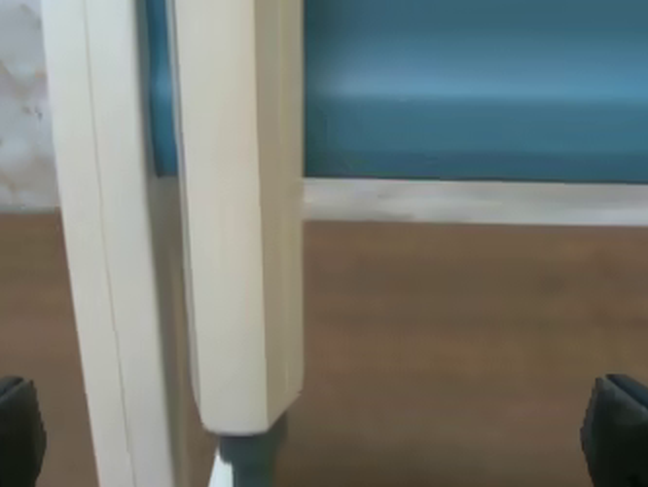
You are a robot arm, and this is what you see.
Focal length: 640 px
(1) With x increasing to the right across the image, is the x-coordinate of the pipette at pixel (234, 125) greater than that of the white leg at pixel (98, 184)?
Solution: yes
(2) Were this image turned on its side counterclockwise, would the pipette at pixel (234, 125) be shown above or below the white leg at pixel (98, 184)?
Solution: above
